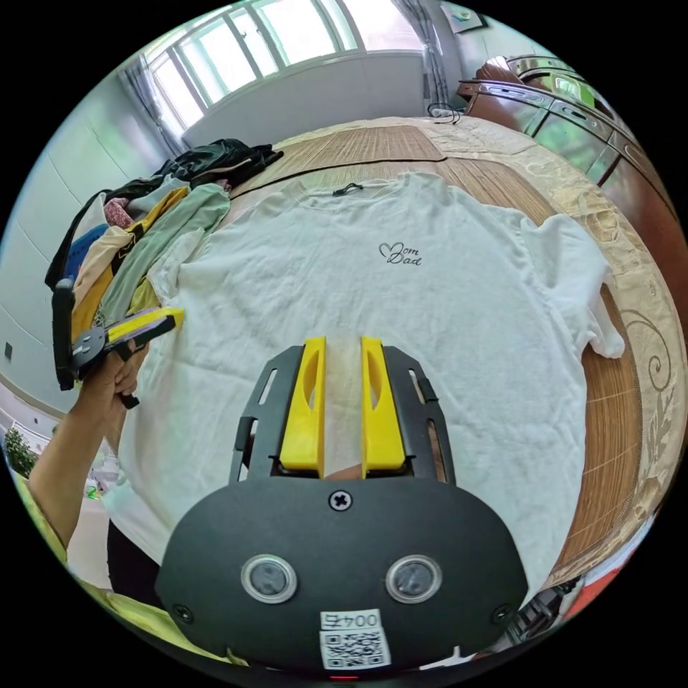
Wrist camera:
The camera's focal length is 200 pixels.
Check: the surface at column 272, row 261 nearer than 10 centimetres to camera?

no

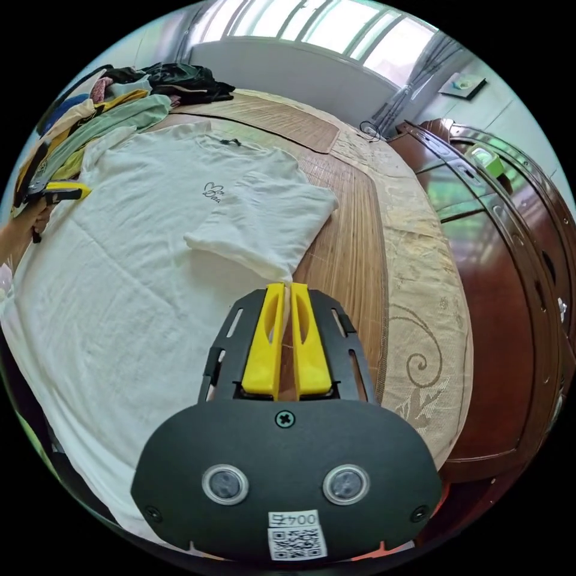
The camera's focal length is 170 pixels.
Check: the surface at column 227, row 200 nearer than 50 centimetres to camera?

yes

